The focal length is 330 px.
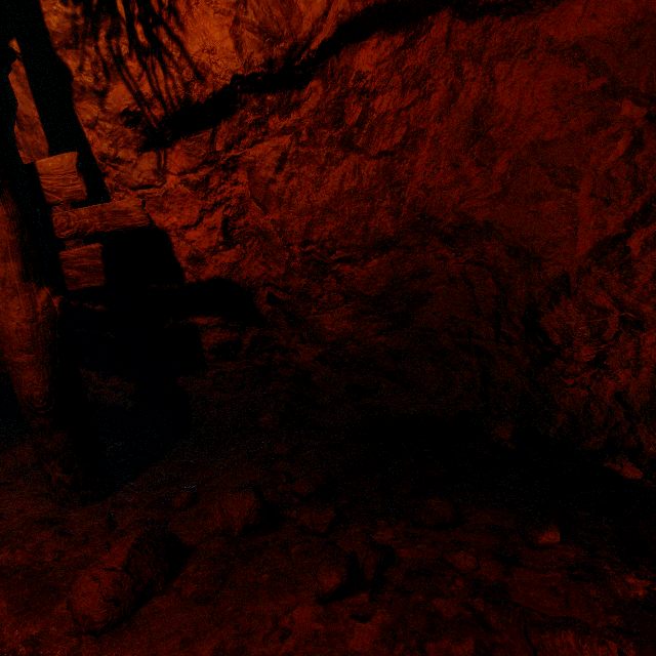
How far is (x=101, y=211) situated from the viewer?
1834mm

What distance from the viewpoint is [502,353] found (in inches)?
87.0

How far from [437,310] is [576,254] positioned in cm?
84

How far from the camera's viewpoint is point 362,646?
1.10m

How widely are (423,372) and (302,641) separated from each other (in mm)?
1706

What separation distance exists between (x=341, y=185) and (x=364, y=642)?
6.97 feet

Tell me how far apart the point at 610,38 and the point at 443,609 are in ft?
8.57

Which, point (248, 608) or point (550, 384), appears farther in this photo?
point (550, 384)

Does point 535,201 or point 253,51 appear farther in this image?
point 535,201

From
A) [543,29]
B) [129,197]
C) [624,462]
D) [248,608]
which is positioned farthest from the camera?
[129,197]

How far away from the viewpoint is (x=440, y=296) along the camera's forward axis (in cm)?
229

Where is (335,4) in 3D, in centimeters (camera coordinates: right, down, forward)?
(4, -164, 166)

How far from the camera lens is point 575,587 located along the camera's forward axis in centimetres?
114

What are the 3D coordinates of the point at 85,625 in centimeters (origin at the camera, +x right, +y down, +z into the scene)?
(-92, 113, 125)

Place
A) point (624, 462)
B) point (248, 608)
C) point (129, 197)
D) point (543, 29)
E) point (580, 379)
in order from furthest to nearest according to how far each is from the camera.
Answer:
1. point (129, 197)
2. point (580, 379)
3. point (624, 462)
4. point (543, 29)
5. point (248, 608)

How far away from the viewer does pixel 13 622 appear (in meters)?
1.33

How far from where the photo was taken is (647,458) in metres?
1.84

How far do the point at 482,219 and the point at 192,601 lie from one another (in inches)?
98.1

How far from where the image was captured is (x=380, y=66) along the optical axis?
1701 millimetres

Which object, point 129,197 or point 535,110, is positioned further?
point 129,197

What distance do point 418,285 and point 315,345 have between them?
2.85 feet

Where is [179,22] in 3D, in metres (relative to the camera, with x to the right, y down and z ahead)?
(-0.79, -1.63, 1.74)

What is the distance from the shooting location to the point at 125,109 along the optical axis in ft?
6.83
